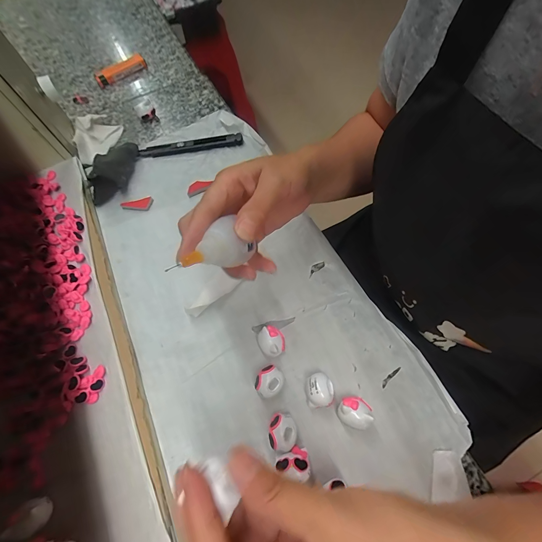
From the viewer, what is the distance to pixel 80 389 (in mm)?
240

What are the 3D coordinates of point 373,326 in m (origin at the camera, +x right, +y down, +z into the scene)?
(0.094, 0.051, 0.270)

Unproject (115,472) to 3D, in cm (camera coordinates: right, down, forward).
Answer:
(-11.7, 15.2, 22.3)

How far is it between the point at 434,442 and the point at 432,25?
11.95 inches

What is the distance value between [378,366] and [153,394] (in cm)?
19.6

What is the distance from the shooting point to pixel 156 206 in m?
0.342

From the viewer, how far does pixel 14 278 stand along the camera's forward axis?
0.275m

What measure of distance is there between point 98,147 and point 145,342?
277mm

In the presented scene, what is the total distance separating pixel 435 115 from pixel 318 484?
279mm

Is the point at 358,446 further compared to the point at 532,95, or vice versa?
the point at 358,446

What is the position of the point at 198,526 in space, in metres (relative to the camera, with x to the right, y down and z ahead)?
(-0.028, 0.100, 0.115)

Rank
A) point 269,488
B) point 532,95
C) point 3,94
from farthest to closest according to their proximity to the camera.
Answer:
point 3,94, point 532,95, point 269,488

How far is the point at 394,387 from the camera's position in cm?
24.6

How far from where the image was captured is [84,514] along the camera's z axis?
0.214 m

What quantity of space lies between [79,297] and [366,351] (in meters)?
0.269

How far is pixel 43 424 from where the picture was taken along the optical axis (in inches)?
9.21

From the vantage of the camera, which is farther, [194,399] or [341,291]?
[341,291]

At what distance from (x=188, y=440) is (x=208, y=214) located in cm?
18.3

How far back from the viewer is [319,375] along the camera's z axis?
0.787ft

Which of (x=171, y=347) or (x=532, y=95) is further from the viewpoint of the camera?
(x=171, y=347)

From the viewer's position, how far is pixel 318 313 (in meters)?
0.276

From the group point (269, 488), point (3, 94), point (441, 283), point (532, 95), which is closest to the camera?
point (269, 488)

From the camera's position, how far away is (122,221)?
0.336 meters
